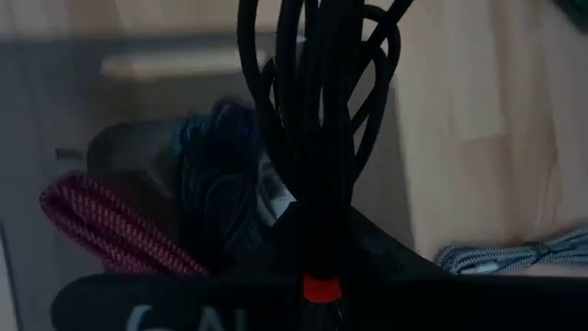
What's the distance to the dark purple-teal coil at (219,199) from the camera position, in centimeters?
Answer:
The camera is 15.8 centimeters from the dark purple-teal coil at (219,199).
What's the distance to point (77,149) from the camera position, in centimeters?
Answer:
The camera is 15.2 centimeters from point (77,149).
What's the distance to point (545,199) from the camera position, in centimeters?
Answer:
The camera is 23.4 centimeters from point (545,199).
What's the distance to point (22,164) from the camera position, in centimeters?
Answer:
The camera is 14.6 centimeters from point (22,164).
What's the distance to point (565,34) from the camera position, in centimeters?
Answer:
The camera is 24.2 centimeters from point (565,34).
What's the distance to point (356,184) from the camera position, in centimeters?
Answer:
The camera is 19.3 centimeters from point (356,184).
